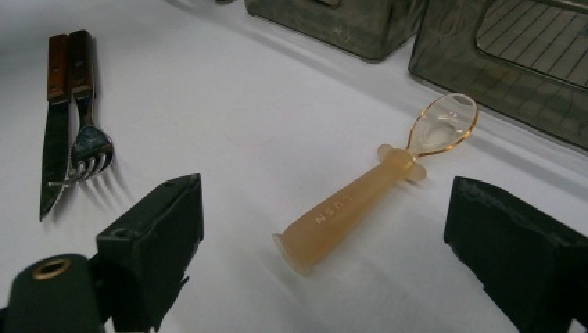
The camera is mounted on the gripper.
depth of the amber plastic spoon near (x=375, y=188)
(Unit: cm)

14.0 centimeters

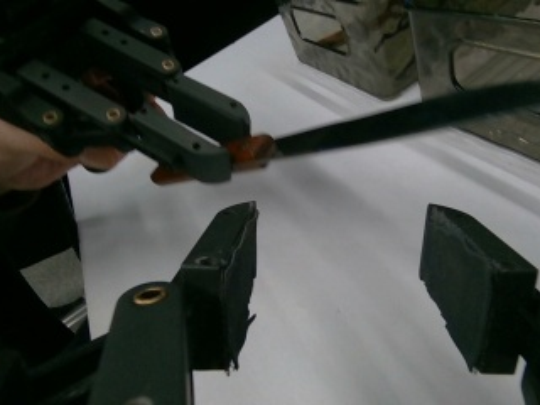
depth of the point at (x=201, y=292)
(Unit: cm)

6.9 centimeters

